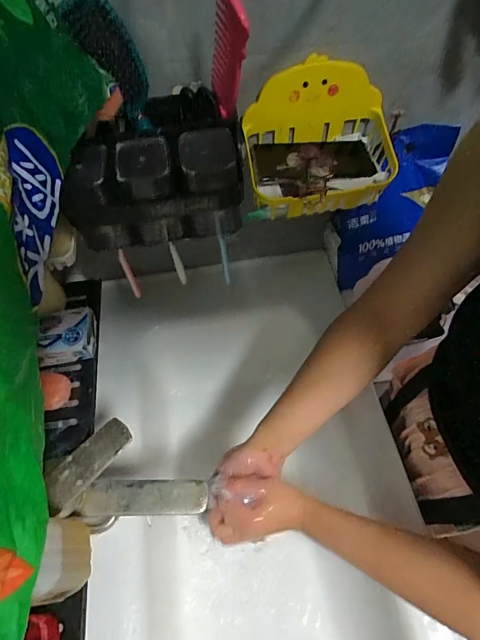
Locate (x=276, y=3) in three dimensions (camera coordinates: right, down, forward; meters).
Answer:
(0.037, -0.318, 0.382)

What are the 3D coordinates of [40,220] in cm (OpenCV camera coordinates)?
(-15.8, -7.9, 30.1)

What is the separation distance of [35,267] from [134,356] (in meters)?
0.442

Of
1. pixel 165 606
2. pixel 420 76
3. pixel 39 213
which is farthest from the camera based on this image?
pixel 165 606

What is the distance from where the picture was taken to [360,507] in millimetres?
571

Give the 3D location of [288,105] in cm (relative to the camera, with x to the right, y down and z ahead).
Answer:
(6.3, -27.8, 49.4)

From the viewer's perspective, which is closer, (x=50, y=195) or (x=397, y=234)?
(x=50, y=195)

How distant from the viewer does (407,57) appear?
0.483 m

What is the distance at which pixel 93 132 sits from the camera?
0.400 metres

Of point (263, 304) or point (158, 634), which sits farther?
point (263, 304)

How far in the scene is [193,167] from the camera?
43.0 cm

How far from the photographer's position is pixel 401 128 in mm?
542

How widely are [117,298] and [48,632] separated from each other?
1.606 ft

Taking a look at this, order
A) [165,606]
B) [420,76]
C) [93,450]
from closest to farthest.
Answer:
[93,450], [420,76], [165,606]

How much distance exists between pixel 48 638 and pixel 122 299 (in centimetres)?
49.4

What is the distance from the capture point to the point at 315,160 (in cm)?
46.7

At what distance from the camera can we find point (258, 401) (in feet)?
2.452

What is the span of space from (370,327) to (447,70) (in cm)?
36.1

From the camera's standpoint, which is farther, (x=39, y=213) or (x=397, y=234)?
(x=397, y=234)

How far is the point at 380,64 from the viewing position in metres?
0.483

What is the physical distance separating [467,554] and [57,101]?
1.909 ft

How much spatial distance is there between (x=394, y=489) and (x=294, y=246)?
44.2 cm

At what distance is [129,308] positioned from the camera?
0.708 m
